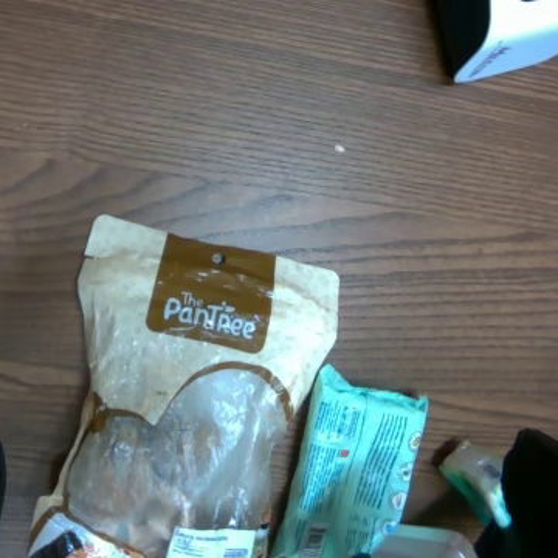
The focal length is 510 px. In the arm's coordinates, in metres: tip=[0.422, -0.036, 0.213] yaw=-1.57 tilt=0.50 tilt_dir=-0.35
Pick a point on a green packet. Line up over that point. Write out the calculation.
Green packet: at (365, 427)
Spot straight below the gripper: (173, 344)
Gap right in the picture ≈ 0.116 m
Gap up in the picture ≈ -0.052 m
Picture right, in the arm's axes = (cos(yaw), sin(yaw)) = (cos(-1.57), sin(-1.57)) = (0.001, -1.000)
Picture up, in the arm's axes = (-sin(yaw), cos(yaw)) = (1.000, 0.001)
Move = gap right * picture right + gap up * picture up = 0.116 * (0.001, -1.000) + (-0.052) * (1.000, 0.001) = (-0.052, -0.116) m
Target = tip + move = (0.422, -0.036) + (-0.052, -0.116) = (0.370, -0.152) m
Distance to move = sqrt((-0.052)^2 + (-0.116)^2) = 0.127 m
Already lined up (within 0.02 m)? 0.127 >= 0.02, so no
